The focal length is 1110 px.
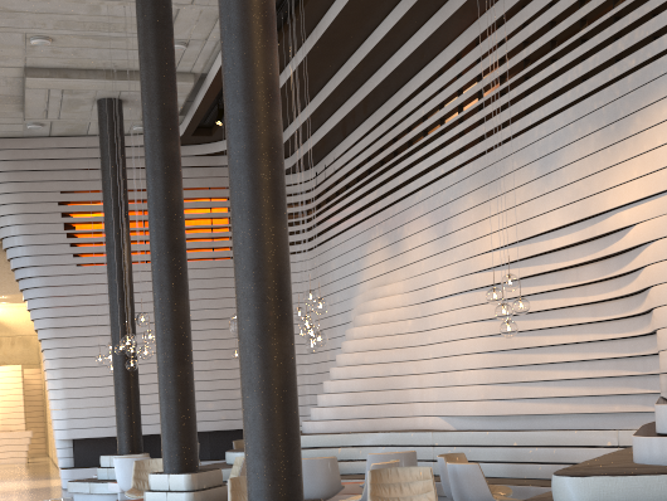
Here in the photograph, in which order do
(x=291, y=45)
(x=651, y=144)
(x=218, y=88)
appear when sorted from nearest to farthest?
(x=651, y=144)
(x=291, y=45)
(x=218, y=88)

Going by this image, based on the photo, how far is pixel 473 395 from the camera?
12640 mm

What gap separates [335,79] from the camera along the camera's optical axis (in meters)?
15.5

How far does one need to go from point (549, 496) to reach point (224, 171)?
1430cm

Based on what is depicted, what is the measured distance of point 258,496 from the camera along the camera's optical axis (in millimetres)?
7077

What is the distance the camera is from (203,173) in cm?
2012

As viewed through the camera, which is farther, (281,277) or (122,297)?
(122,297)

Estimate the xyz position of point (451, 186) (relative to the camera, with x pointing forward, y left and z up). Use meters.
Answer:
(13.14, -1.38, 0.73)

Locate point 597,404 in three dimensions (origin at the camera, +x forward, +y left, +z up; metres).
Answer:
(11.05, -2.67, -1.55)

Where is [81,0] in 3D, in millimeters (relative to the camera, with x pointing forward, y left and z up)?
(13056, 2825, 2766)

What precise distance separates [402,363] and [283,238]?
23.8 feet

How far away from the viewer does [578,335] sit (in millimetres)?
10981

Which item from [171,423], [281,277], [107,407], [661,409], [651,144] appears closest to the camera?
[661,409]

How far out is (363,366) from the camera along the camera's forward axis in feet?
48.5

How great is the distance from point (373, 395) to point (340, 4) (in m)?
4.92

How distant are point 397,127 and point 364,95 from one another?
0.63 meters

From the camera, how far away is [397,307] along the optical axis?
48.4 ft

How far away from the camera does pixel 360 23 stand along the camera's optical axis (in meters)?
13.5

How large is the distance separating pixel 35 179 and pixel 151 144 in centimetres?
864

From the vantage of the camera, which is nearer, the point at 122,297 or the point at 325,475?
the point at 325,475

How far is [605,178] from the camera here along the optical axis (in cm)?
972

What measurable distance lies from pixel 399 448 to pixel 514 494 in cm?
255
